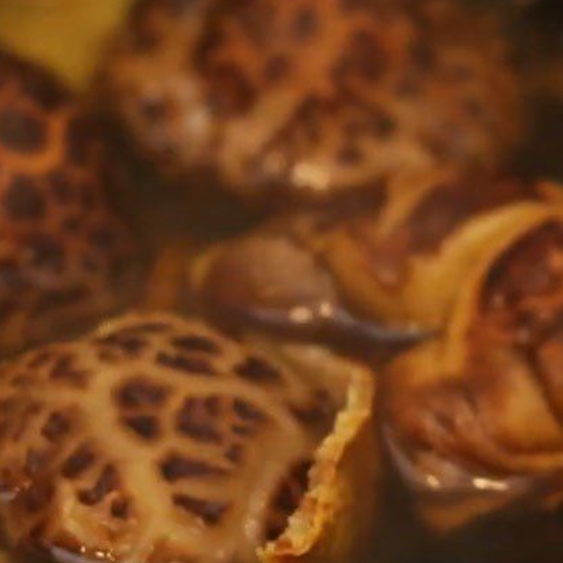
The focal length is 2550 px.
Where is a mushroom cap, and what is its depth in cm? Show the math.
Location: (307, 70)
Endpoints: (111, 53), (517, 93)
Span in pixels = √((517 - 111)² + (93 - 53)²) = 408 px
Actual span ≈ 4.9 cm
Distance from the camera = focal length · actual span / span in pixels = 2550 · 4.9 / 408 = 30.6 cm
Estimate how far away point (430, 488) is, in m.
0.277
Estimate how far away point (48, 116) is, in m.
0.291
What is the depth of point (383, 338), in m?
0.292
